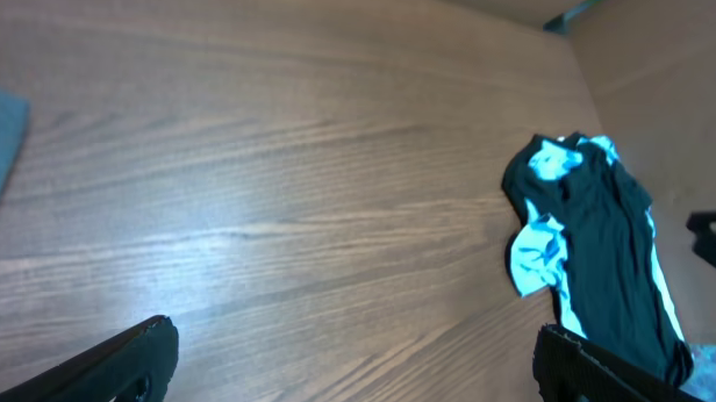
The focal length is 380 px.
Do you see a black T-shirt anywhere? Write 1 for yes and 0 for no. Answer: 1
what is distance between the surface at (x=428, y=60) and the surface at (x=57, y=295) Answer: approximately 570 millimeters
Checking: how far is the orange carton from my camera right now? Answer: not found
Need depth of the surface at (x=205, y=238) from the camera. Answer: approximately 360 millimeters
